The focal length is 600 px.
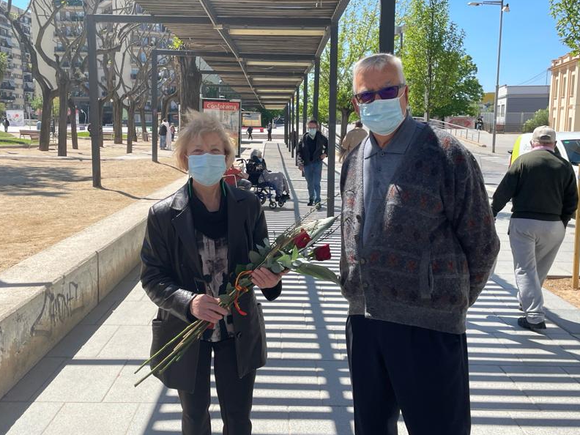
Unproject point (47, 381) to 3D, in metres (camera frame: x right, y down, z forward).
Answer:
(-1.72, 1.16, 4.23)

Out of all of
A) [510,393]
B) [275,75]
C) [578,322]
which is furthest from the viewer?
[275,75]

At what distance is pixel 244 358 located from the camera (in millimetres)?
2644

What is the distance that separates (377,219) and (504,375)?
2.76 metres

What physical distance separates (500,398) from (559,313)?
213cm

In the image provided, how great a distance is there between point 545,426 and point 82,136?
57148 mm

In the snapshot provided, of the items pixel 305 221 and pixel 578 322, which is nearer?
pixel 305 221

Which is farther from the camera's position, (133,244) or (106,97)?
(106,97)

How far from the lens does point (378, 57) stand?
7.97 ft

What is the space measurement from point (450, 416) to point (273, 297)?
3.02ft

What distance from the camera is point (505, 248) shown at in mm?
9232

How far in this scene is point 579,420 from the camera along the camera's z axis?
3.81 meters

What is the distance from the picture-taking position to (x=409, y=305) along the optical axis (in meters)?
2.26

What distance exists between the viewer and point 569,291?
6.71m

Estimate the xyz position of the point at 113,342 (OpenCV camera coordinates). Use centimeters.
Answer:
(-148, 105, 502)

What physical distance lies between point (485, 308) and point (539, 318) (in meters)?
0.80

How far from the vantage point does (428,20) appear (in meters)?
24.0

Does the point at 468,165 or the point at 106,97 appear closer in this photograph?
the point at 468,165

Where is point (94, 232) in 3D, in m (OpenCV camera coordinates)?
(-2.30, 0.18, 6.98)

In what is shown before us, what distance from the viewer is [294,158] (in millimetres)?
28386

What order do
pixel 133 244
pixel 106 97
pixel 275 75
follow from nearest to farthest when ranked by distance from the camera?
pixel 133 244 → pixel 275 75 → pixel 106 97

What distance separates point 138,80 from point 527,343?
40.4 meters

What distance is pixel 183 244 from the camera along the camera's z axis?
2.61 meters
